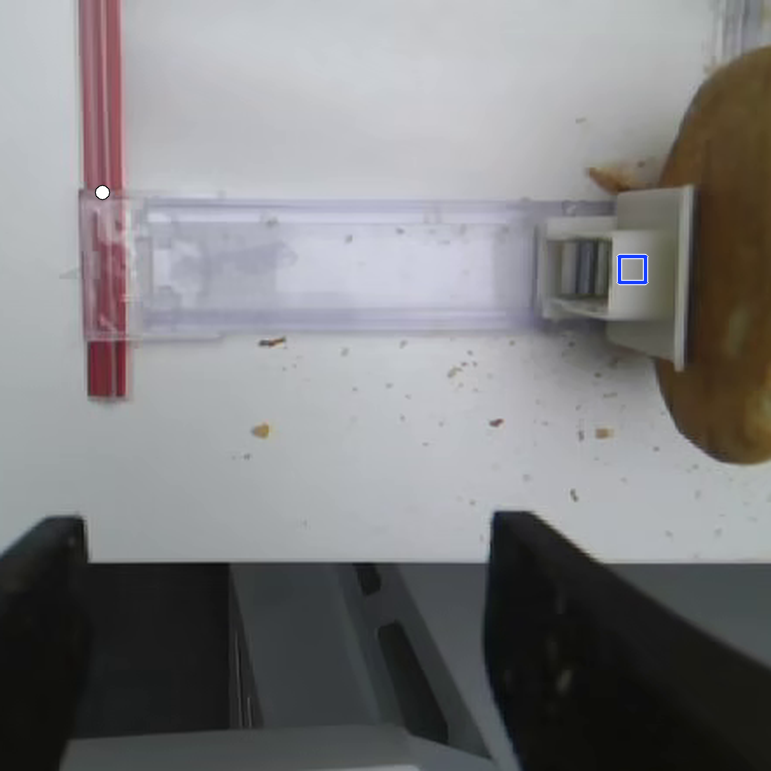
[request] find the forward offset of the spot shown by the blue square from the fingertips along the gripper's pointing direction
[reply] 82 millimeters
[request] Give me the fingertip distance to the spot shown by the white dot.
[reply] 136 millimeters
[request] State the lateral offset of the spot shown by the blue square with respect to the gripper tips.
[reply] 77 millimeters to the right
